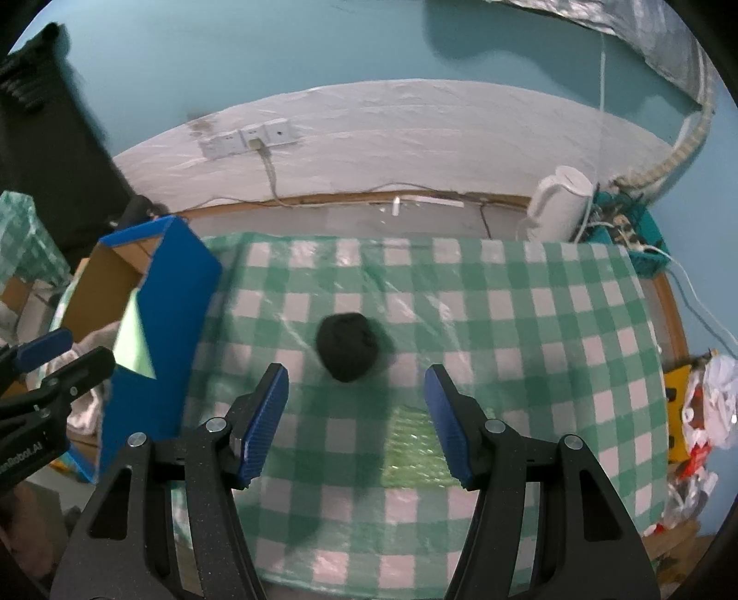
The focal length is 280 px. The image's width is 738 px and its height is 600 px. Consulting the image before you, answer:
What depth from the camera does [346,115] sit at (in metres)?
0.662

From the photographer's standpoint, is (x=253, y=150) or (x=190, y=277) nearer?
(x=190, y=277)

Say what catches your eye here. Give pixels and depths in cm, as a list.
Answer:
- green-and-white checked tabletop (508, 323): 29.2 cm
- white kettle (561, 203): 57.7 cm

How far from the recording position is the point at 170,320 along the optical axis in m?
0.266

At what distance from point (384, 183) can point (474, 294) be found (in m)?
0.666

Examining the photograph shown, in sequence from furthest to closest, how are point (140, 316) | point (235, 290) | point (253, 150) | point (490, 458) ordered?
point (253, 150) → point (235, 290) → point (140, 316) → point (490, 458)

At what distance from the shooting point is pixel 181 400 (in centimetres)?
27.4

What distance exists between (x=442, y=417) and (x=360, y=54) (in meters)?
0.748

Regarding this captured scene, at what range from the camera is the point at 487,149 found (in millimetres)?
682

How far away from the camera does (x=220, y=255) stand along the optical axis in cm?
37.8

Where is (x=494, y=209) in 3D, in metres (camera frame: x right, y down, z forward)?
(0.454, -0.297, 0.836)

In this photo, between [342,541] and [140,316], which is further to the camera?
[140,316]

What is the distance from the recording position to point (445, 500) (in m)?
0.211

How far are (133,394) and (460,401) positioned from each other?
283 mm

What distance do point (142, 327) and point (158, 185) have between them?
1.053 meters

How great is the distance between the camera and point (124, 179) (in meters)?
0.851

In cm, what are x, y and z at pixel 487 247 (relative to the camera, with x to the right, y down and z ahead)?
(15.9, -6.3, 31.9)

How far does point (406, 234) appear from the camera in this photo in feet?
2.760
